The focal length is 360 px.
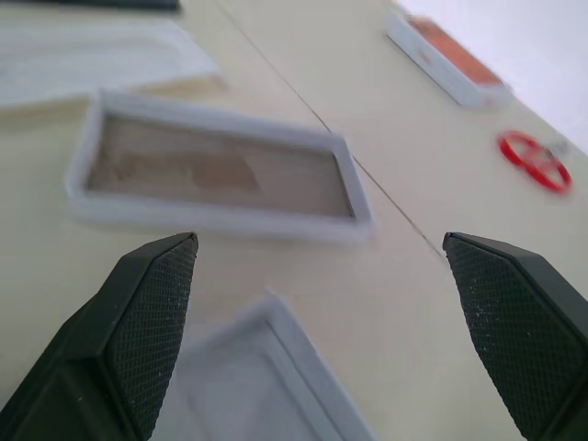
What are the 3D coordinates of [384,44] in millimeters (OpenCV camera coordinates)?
(146, -269, 551)

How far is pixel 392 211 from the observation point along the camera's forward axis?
0.303 m

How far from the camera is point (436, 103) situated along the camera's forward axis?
48.1 cm

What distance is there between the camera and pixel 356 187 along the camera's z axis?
0.292 meters

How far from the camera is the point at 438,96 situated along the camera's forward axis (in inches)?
19.48

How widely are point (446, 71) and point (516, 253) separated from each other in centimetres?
48.4

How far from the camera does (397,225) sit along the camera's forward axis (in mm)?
294

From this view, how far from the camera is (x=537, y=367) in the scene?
0.211 ft

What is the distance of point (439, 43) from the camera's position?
49.4 centimetres

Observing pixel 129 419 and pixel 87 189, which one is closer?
pixel 129 419

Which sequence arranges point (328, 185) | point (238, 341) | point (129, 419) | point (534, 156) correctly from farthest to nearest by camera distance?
point (534, 156) → point (328, 185) → point (238, 341) → point (129, 419)

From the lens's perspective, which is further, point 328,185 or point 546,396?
point 328,185

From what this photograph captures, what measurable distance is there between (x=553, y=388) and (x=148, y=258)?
7.8cm

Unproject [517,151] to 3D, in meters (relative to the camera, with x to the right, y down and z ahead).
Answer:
(0.292, -0.088, 0.459)

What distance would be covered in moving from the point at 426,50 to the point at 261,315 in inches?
17.74

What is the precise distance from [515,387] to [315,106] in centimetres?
32.9

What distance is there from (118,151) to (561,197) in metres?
0.476

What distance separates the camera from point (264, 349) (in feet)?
0.636

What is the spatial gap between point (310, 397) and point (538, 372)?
0.141 m

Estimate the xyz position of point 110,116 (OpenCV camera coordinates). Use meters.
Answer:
(-0.122, -0.071, 0.245)

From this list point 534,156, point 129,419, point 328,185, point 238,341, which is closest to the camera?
point 129,419

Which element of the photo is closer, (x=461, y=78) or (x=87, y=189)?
(x=87, y=189)

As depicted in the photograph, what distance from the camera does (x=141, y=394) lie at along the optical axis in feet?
0.211
